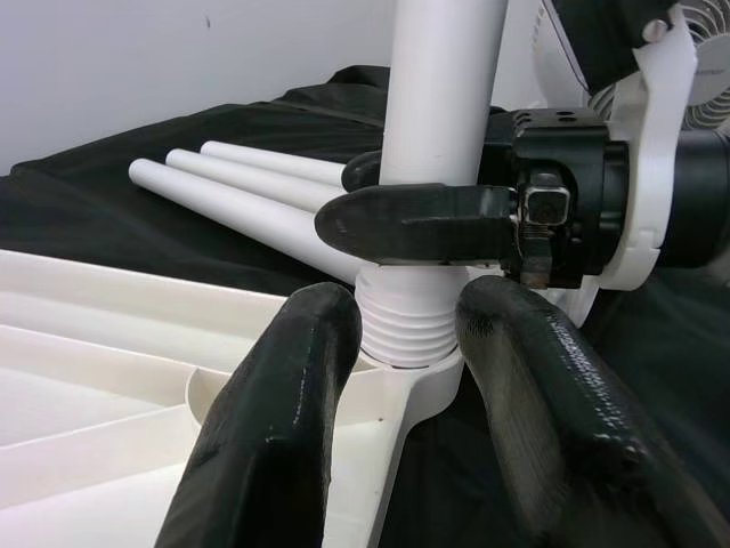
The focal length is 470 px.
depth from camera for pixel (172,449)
Somewhere near 176 millimetres.
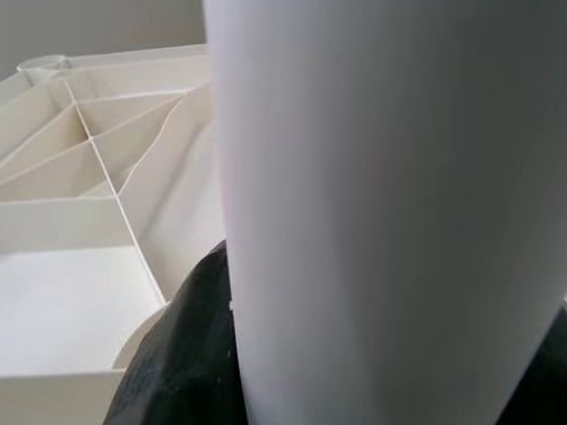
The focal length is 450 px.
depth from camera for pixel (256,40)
Somewhere near 47 millimetres.
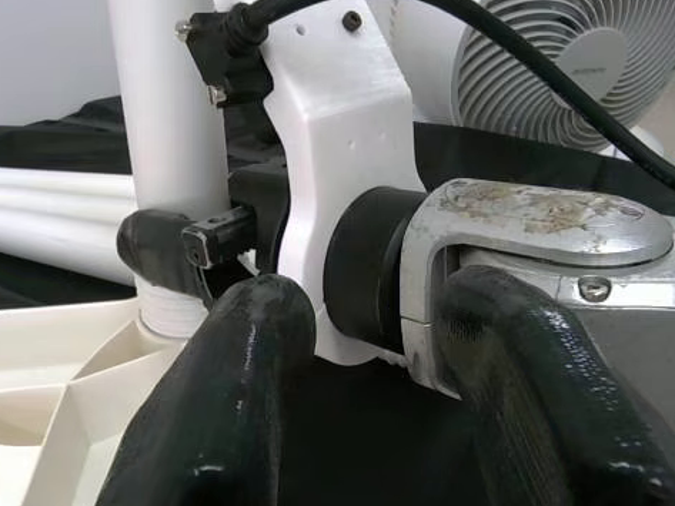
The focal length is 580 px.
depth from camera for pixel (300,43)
Somewhere near 166 millimetres.
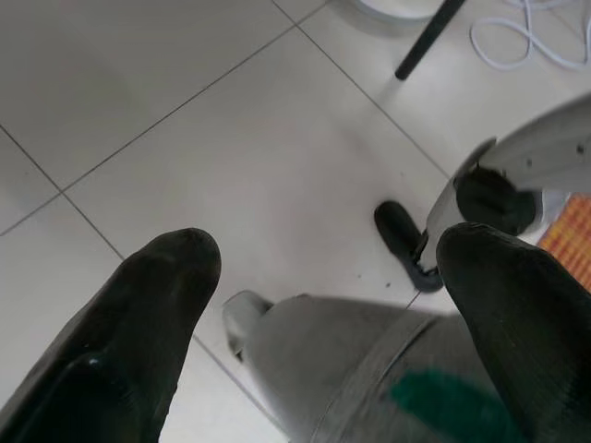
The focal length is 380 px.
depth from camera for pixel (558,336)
Somewhere near 60 millimetres.
